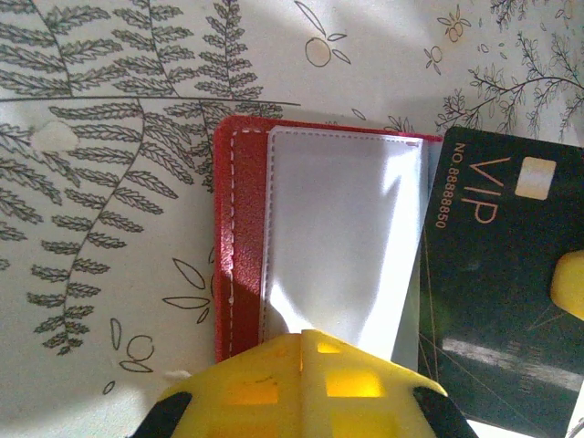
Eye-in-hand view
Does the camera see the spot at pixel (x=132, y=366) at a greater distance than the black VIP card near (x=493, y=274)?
no
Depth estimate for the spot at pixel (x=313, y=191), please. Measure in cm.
roughly 9.4cm
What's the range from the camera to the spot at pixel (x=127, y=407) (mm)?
roughly 78mm
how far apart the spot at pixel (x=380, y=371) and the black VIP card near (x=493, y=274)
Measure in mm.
roughly 58mm
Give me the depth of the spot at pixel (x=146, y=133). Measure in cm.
roughly 7.6cm
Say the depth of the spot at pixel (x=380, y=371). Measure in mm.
roughly 69mm
